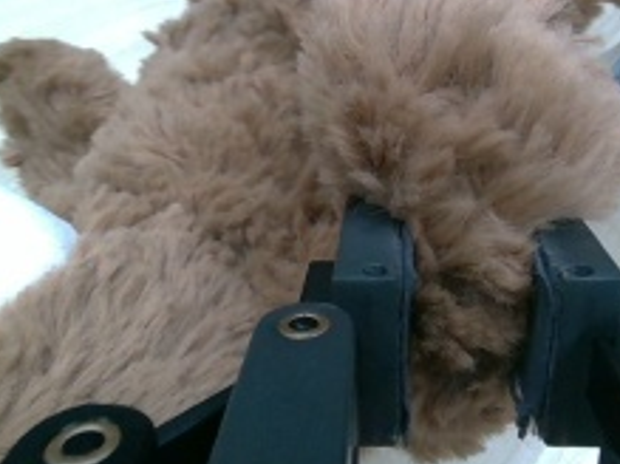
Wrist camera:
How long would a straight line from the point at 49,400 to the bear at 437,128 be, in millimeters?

About 69 mm apart.

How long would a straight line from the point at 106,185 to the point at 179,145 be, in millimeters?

About 15 mm apart.

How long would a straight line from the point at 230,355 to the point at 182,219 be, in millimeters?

About 28 mm apart.

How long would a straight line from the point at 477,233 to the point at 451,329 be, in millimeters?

About 15 mm apart.

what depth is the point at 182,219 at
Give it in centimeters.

The depth is 11.5 cm.

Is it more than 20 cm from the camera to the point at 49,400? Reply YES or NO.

NO.

